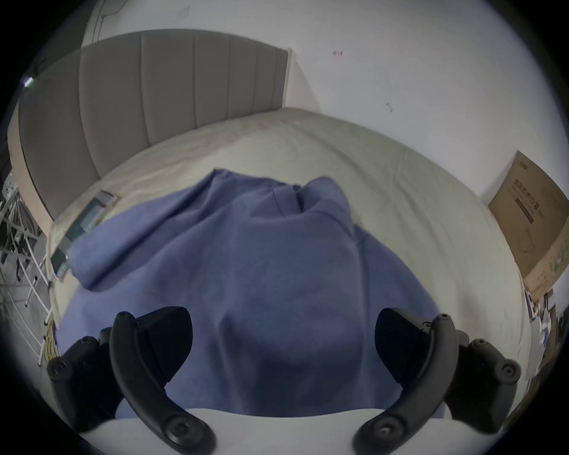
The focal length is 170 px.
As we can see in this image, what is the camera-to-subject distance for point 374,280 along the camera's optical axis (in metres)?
0.129

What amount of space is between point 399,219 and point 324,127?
46.3 centimetres

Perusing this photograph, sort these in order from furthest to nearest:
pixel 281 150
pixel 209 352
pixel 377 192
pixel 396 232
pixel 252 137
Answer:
pixel 252 137, pixel 281 150, pixel 377 192, pixel 396 232, pixel 209 352

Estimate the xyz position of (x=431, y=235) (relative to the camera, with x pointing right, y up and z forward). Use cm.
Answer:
(23.1, -1.1, 20.1)

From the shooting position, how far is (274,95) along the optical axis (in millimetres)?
680

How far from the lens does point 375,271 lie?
13.4cm

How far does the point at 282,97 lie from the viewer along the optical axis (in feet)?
2.501

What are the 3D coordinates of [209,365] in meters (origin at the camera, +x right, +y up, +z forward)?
(-0.049, -0.089, 0.078)

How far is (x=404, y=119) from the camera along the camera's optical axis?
612 mm

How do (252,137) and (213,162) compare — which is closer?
(213,162)

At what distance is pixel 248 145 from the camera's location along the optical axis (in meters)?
0.317

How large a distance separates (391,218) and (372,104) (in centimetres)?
83.1

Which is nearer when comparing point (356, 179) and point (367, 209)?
point (367, 209)

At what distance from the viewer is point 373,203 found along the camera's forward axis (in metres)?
0.228

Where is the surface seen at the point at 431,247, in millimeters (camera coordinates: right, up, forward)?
(213, -28, 182)

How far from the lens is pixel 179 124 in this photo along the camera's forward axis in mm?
356

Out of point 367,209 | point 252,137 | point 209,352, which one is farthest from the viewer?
point 252,137

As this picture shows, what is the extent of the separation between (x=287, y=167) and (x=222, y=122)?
375 mm

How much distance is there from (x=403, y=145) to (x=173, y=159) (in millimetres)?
962

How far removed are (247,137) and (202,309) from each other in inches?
14.68

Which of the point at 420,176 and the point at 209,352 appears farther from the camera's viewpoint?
the point at 420,176

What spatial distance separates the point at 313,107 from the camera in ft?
2.616

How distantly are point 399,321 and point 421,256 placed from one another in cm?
16.3
